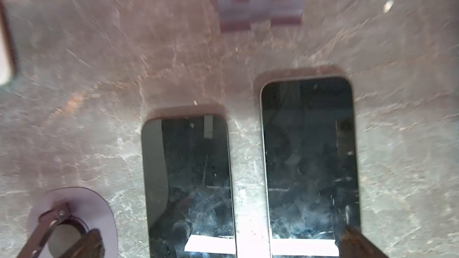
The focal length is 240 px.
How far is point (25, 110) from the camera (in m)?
0.211
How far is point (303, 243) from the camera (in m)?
0.189
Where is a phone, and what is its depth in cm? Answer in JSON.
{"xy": [306, 107], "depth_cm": 18.4}
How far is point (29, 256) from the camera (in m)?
0.164
